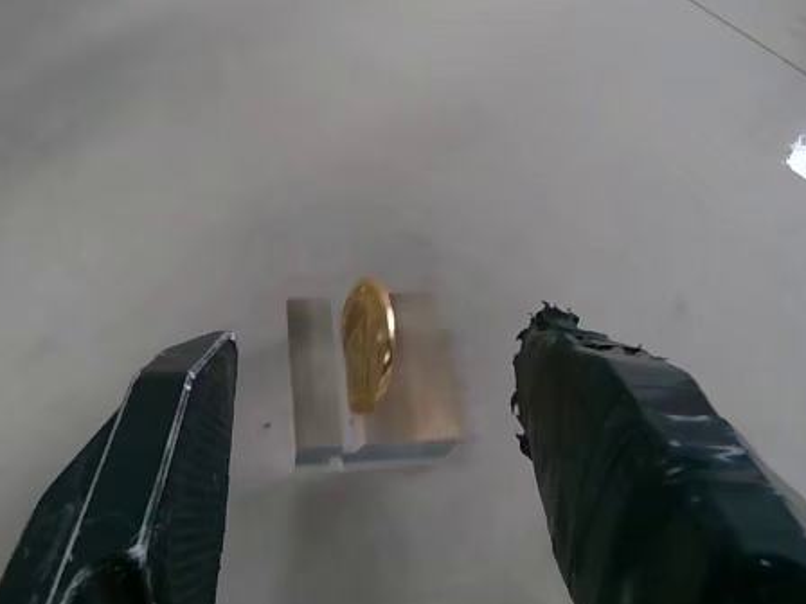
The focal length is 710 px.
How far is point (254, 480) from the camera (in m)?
0.128
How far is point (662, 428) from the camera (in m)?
0.067
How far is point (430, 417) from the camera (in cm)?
12.5
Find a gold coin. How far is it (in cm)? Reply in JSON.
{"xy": [366, 317], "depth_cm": 12.0}
